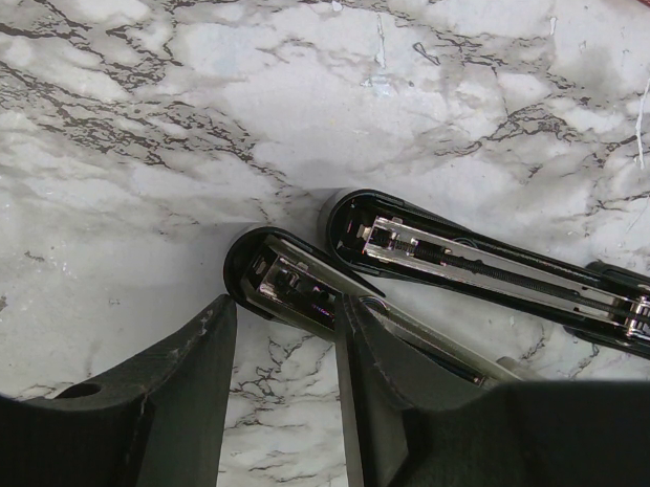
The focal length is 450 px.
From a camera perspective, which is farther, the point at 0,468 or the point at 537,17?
the point at 537,17

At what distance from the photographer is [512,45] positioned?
0.585ft

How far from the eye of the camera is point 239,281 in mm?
154

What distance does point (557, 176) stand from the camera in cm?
19.8

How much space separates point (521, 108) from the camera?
0.185 metres

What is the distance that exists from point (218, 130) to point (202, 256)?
0.145 feet

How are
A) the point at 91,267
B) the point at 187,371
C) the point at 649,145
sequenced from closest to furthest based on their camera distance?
the point at 187,371
the point at 91,267
the point at 649,145

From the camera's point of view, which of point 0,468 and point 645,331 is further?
point 645,331

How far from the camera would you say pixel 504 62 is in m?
0.179

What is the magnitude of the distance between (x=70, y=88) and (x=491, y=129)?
0.152 m

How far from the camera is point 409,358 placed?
0.092 meters

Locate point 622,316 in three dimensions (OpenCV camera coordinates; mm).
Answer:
(124, 31, 193)

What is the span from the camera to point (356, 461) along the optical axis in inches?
3.75

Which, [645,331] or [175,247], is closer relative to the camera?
[175,247]

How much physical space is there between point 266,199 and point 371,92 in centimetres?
5.4

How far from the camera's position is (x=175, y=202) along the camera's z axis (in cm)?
15.4

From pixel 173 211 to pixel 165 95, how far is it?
0.038 m

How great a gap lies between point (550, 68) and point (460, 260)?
9.1 cm

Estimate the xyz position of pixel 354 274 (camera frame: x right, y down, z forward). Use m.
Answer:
(0.010, 0.011, 0.160)

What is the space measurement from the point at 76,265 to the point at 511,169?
17.0 centimetres

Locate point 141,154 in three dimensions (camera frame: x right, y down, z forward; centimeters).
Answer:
(-6.1, -2.9, 14.7)

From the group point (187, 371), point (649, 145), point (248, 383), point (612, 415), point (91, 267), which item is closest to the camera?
point (612, 415)

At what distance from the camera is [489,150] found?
7.29 inches
